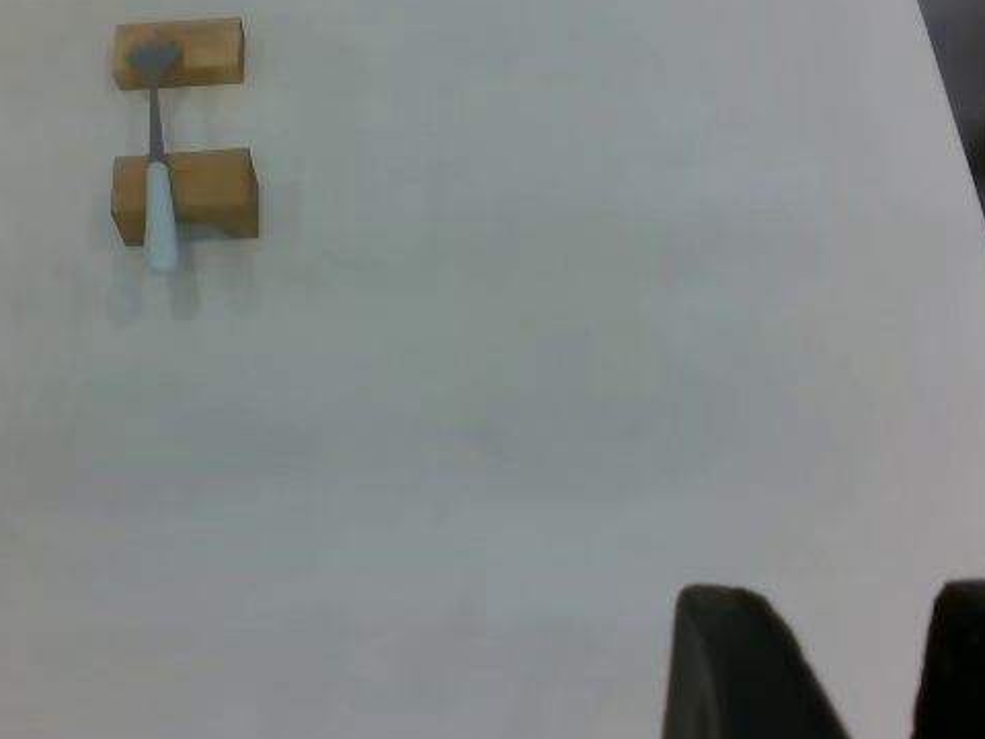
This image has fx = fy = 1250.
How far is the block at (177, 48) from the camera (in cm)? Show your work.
Actual size ≈ 3.3 cm
Edge pixels: (176, 21), (180, 85)
Size in the image = √((180 - 176)² + (85 - 21)²) = 64 px
Depth = focal length × actual size / size in the image = 1250 × 3.3 / 64 = 64.5 cm
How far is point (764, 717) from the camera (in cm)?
9.6
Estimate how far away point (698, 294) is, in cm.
53.4
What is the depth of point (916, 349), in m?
0.515
